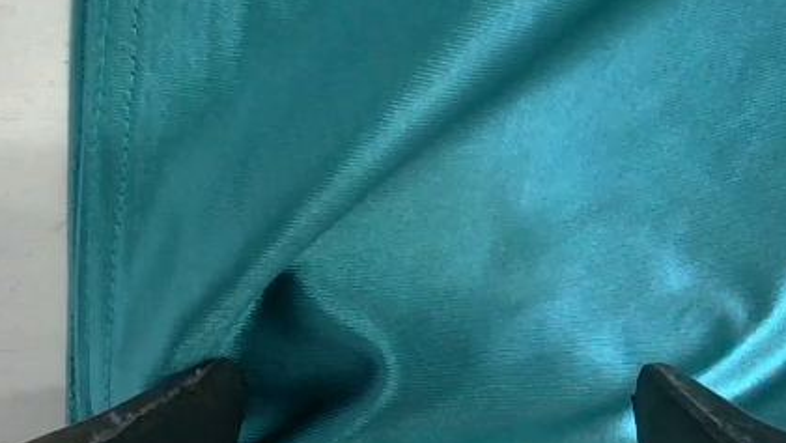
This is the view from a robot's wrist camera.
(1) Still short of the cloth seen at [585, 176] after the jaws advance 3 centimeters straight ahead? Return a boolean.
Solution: true
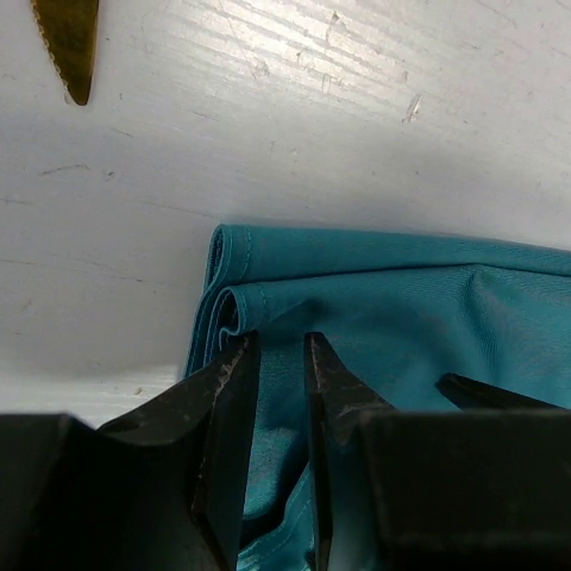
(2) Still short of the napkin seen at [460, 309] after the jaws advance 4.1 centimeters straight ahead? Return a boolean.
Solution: false
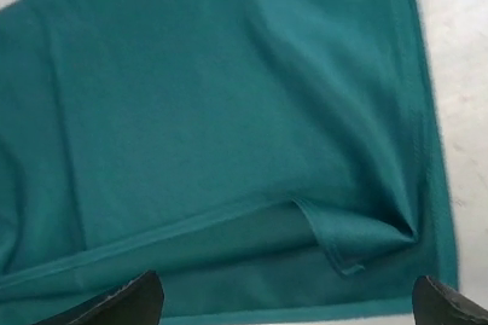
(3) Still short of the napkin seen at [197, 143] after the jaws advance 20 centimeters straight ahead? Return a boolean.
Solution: false
